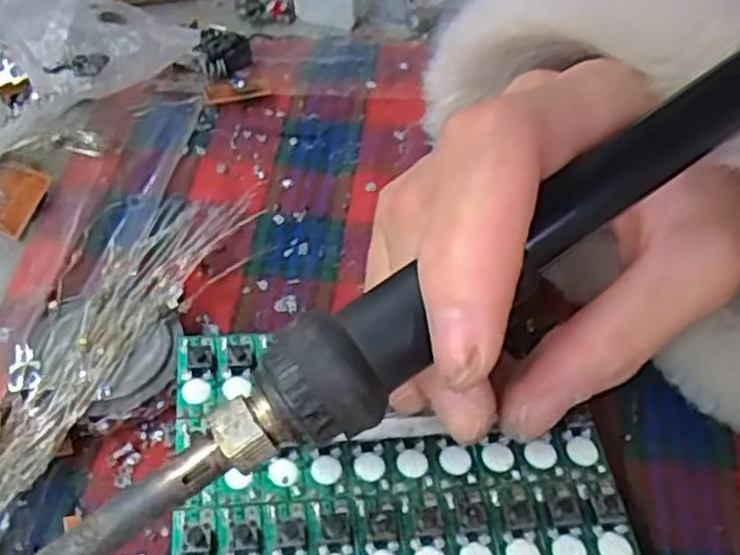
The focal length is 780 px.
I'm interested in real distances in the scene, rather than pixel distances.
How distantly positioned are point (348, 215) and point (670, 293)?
0.334ft

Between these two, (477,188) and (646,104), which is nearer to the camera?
(477,188)

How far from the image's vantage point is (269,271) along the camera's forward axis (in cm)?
22.4

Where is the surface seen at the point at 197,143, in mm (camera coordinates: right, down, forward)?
(-58, -44, 256)

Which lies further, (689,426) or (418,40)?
(418,40)

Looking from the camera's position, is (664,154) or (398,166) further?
(398,166)

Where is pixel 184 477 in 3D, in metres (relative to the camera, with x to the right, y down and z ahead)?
(-0.033, 0.036, 0.136)

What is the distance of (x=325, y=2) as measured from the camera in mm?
300

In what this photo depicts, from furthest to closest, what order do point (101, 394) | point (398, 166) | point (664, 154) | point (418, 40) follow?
point (418, 40) > point (398, 166) > point (101, 394) > point (664, 154)

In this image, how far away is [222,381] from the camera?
18.4 cm

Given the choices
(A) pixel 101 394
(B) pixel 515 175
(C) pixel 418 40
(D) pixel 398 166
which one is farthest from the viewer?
(C) pixel 418 40

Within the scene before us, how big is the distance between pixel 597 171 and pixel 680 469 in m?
0.082

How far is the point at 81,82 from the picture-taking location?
23.5 centimetres

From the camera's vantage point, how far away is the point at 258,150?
0.257m

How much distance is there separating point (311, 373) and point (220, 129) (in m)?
0.151

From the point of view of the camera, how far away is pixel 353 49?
11.58 inches

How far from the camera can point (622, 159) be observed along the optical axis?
0.150 metres

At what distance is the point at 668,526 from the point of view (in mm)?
182

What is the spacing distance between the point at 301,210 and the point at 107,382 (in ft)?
0.274

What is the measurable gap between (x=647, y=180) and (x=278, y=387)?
7.8 cm

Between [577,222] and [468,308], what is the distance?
0.034 meters

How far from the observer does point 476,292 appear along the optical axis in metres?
0.128

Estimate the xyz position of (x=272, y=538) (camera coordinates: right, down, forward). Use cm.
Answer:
(-2.0, 5.4, 15.9)
